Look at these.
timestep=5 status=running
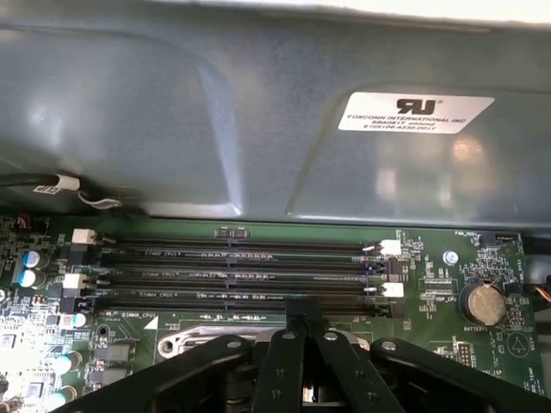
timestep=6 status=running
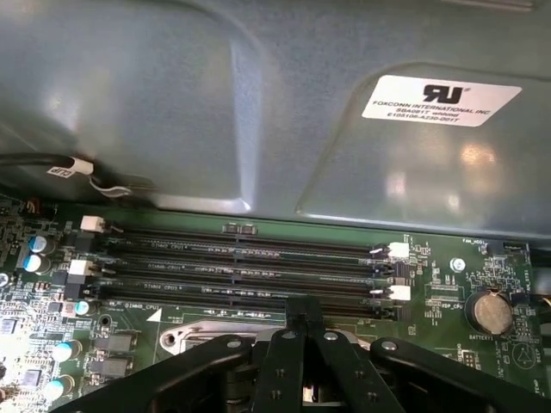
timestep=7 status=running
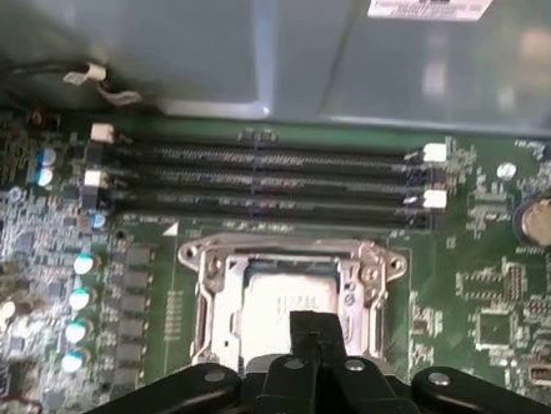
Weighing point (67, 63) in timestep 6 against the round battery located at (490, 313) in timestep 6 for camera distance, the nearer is point (67, 63) in timestep 6.
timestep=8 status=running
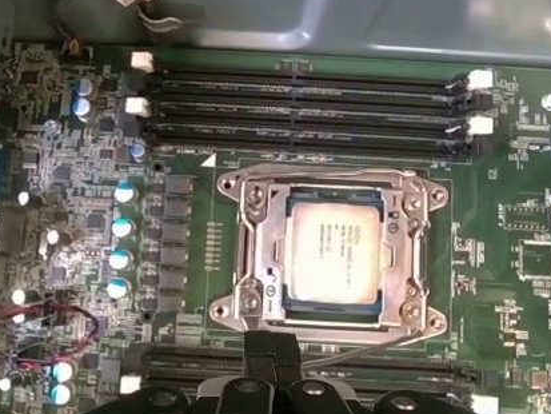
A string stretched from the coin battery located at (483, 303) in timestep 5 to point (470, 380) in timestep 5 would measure 104 millimetres.
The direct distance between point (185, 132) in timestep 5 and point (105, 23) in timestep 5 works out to 41 millimetres.
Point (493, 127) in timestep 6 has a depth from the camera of 84 millimetres.
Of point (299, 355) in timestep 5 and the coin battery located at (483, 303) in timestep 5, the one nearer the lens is point (299, 355) in timestep 5.
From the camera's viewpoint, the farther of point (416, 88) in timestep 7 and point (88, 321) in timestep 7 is point (88, 321) in timestep 7.
